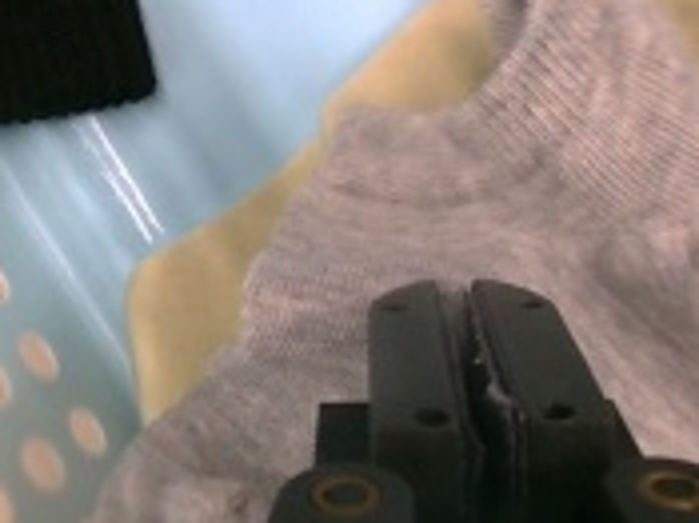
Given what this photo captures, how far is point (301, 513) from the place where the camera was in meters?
0.068

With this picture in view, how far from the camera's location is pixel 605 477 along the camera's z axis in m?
0.072

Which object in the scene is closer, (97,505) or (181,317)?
(97,505)

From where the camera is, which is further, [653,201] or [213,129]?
[213,129]

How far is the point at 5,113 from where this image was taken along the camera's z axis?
5.94 inches

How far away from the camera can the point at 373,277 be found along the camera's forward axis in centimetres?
11.6

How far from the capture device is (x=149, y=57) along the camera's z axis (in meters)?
0.157

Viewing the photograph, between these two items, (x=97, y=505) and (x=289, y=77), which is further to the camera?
(x=289, y=77)

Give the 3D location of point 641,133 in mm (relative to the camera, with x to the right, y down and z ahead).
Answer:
(38, -16, 111)

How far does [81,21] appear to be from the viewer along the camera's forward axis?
0.151m

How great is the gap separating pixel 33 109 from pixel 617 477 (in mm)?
120

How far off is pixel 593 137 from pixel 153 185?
84 mm

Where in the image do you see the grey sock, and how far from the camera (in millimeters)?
[573, 201], 113 millimeters

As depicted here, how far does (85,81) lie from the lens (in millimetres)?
153

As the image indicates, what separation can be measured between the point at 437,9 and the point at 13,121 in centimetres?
7.6

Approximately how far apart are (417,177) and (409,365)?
0.039m

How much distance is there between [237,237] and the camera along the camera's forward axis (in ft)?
0.513

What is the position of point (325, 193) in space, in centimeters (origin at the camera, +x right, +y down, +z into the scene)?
(-0.3, -0.9, 12.3)
